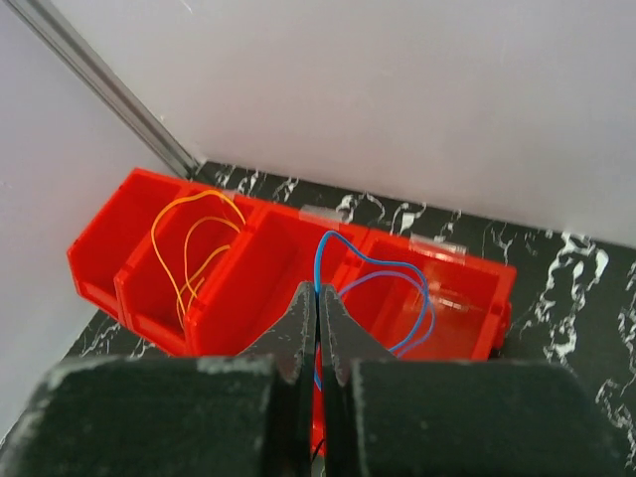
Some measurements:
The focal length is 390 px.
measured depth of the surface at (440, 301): 359 mm
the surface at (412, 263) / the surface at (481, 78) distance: 150 mm
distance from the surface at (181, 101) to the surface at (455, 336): 418 mm
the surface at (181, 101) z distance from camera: 486 mm
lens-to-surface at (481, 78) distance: 262 mm
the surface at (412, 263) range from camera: 331 mm
